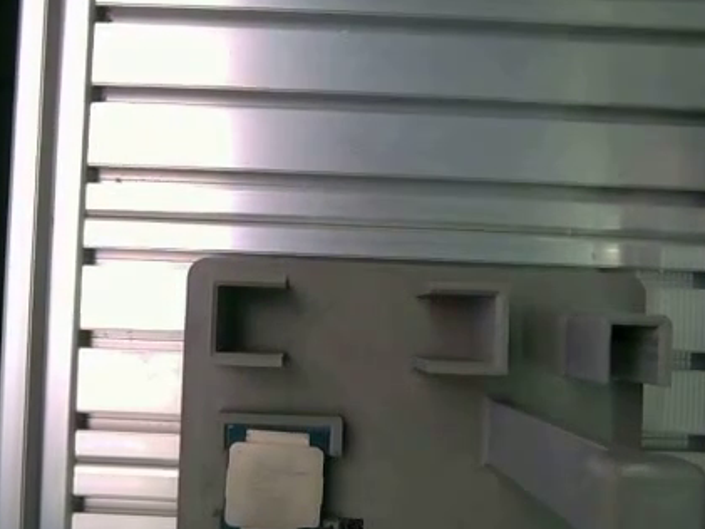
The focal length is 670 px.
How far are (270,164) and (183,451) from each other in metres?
0.14

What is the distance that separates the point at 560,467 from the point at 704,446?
0.15 meters

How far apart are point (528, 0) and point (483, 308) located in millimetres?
158

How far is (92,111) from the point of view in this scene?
319mm

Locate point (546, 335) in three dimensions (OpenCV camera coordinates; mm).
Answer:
(91, 34, 323)

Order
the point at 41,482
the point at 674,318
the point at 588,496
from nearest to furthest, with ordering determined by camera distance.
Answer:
the point at 588,496 → the point at 41,482 → the point at 674,318

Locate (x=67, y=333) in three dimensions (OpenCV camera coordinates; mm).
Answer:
(-138, 34, 309)

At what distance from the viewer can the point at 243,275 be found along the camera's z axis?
28.2 cm

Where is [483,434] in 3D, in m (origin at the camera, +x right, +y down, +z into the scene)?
(0.061, 0.080, 0.314)

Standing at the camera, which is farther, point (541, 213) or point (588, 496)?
point (541, 213)

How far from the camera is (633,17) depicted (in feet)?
1.13

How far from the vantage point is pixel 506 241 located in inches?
13.04

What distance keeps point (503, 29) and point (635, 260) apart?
130 mm

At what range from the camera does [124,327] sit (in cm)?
31.3

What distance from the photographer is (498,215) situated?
33.2 centimetres

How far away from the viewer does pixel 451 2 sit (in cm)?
33.7

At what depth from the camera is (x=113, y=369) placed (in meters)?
0.31

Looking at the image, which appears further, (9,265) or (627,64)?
(627,64)

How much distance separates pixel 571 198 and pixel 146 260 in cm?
20.9

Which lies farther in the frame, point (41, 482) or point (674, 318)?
point (674, 318)

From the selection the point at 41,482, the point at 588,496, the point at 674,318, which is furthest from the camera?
the point at 674,318

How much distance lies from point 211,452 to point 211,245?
0.324 ft

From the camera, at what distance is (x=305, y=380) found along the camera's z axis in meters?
0.31
